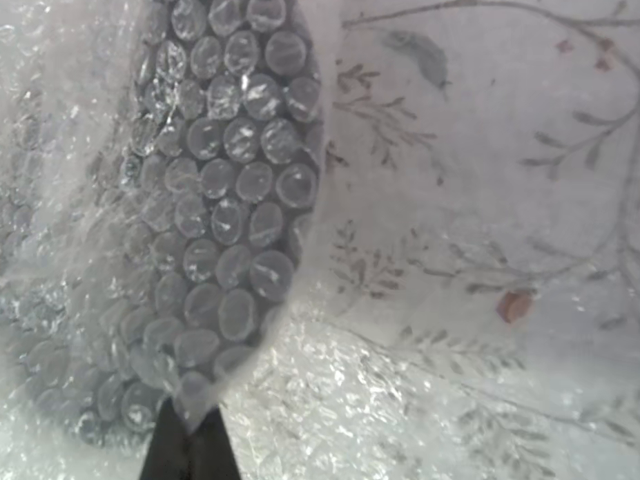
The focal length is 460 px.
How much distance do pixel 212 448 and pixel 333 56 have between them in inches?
5.10

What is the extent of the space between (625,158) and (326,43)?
0.307 feet

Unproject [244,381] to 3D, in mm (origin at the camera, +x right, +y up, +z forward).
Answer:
(-30, -48, 180)

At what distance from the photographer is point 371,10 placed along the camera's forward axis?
16.5 cm

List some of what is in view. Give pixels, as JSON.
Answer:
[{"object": "black dinner plate", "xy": [228, 161]}]

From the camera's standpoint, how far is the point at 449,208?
0.169m

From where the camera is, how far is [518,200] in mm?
168

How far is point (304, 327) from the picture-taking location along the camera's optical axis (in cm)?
17.7

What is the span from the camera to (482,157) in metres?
0.167

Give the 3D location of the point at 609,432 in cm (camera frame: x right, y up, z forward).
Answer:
(7.8, -4.9, 17.1)

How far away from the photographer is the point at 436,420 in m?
0.175

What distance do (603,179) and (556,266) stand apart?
28 millimetres

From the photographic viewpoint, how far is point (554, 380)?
171mm

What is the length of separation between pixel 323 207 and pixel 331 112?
3.2cm

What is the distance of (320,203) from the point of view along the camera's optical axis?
17.3cm
